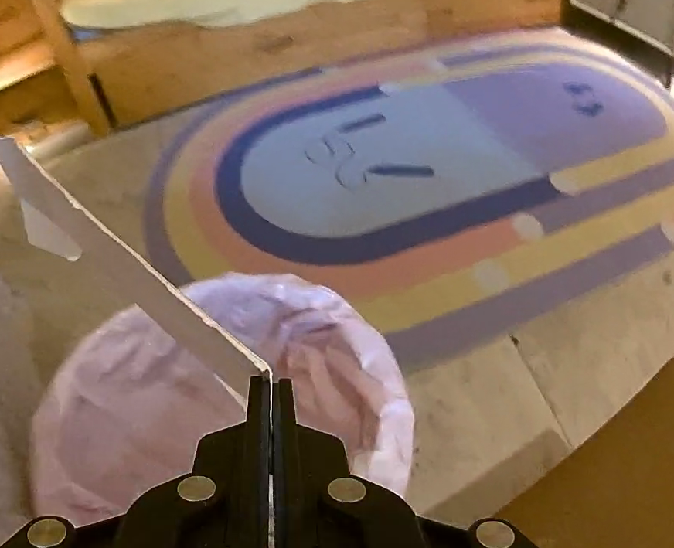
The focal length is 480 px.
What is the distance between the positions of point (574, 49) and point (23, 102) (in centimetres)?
166.9

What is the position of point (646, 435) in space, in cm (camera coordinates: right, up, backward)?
(19.6, -9.7, -23.8)

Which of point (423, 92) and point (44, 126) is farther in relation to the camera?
point (44, 126)

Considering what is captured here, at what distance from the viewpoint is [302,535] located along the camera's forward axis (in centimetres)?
7.0

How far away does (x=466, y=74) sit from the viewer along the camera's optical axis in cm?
113.3

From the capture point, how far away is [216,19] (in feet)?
3.366

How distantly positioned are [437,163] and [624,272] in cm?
40.9

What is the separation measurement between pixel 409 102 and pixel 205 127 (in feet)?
1.612

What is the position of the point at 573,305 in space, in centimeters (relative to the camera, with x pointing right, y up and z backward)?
(35.5, -4.6, -65.0)

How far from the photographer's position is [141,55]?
3.394 feet

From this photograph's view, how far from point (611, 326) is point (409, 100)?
0.692 meters

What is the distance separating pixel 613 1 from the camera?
42.60 inches

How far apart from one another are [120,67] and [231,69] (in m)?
0.292

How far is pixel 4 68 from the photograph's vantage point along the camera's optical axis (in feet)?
3.394

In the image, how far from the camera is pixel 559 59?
117.9 cm

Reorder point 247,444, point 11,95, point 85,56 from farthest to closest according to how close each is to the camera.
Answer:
1. point 11,95
2. point 85,56
3. point 247,444

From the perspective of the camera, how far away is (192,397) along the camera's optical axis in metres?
0.437

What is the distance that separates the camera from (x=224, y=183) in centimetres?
93.0

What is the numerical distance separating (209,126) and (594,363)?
96.9 cm

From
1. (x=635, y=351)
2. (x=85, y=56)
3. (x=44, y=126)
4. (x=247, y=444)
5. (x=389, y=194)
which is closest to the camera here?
(x=247, y=444)

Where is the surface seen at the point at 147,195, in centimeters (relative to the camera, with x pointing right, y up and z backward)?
(-39.6, 16.7, -93.9)

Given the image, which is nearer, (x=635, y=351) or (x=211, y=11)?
(x=635, y=351)

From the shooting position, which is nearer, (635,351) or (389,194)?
(635,351)
